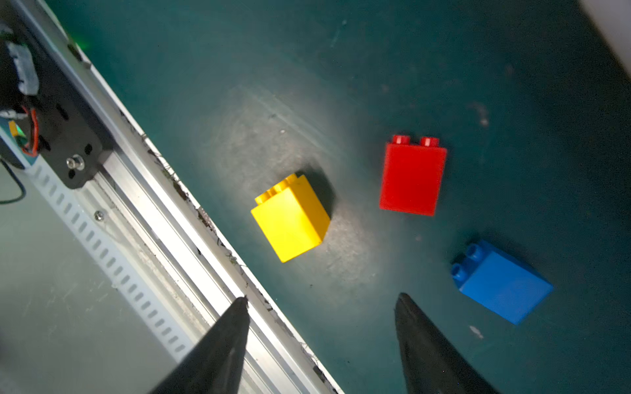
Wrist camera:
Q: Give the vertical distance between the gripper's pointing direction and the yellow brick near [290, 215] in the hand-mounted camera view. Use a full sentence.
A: The gripper-frame vertical offset from the gripper line to the yellow brick near [290, 215] comes out to 11 millimetres up.
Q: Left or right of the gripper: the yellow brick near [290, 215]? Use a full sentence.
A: With the gripper as reference, the yellow brick near [290, 215] sits to the left.
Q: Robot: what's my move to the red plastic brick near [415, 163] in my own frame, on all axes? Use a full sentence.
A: My fingers reach the red plastic brick near [415, 163] once I move 59 millimetres right, 40 millimetres up and 58 millimetres forward.
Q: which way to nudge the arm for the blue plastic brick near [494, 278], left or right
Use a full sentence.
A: With respect to the fingers, the blue plastic brick near [494, 278] is located on the right.
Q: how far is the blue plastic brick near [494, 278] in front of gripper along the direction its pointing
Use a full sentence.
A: The fingertips would draw even with the blue plastic brick near [494, 278] after a forward move of 34 millimetres.
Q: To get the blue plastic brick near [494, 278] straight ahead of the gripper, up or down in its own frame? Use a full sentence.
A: In the end effector's frame, pointing straight at the blue plastic brick near [494, 278] requires the gripper to move down.
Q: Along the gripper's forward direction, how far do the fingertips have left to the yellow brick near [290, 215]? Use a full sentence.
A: Ignoring sideways offset, the yellow brick near [290, 215] is ahead of the fingertips along the gripper's pointing direction by 51 millimetres.
